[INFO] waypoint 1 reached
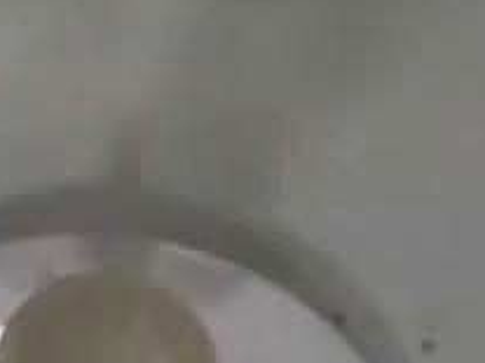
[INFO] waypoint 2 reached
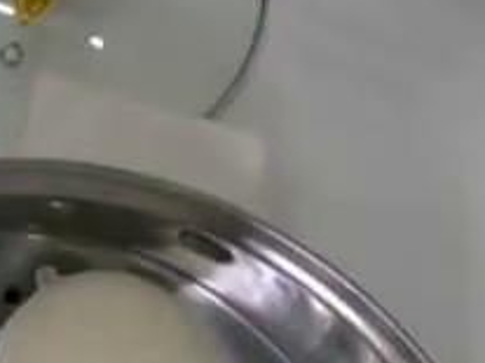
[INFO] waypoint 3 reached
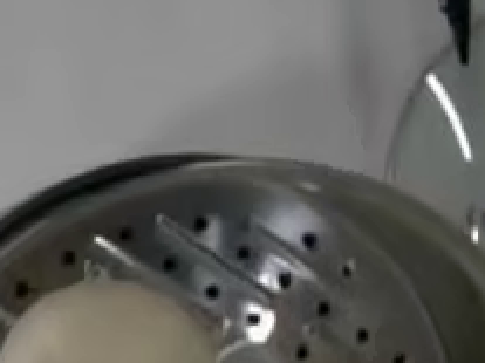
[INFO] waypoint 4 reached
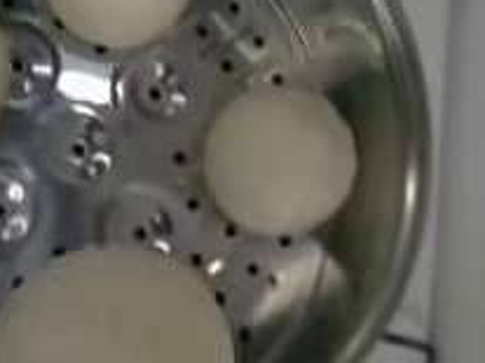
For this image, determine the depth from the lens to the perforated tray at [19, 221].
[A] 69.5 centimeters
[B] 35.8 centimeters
[B]
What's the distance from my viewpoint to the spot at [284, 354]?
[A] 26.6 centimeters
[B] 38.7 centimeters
[B]
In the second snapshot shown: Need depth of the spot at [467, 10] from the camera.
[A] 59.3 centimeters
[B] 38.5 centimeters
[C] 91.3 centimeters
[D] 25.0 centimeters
[A]
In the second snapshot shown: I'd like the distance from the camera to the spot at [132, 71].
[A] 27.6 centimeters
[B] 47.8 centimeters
[B]
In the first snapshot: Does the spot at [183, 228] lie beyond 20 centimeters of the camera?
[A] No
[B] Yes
[B]
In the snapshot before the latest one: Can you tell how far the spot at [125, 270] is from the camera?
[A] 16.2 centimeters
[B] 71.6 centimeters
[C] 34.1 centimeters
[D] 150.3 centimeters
[C]
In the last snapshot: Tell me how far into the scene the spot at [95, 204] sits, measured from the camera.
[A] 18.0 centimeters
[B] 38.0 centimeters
[B]
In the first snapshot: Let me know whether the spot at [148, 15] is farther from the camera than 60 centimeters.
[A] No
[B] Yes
[A]
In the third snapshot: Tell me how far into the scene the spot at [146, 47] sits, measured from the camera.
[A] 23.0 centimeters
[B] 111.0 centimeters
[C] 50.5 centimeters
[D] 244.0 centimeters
[C]
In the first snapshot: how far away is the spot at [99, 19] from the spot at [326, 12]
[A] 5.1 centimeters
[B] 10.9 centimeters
[B]
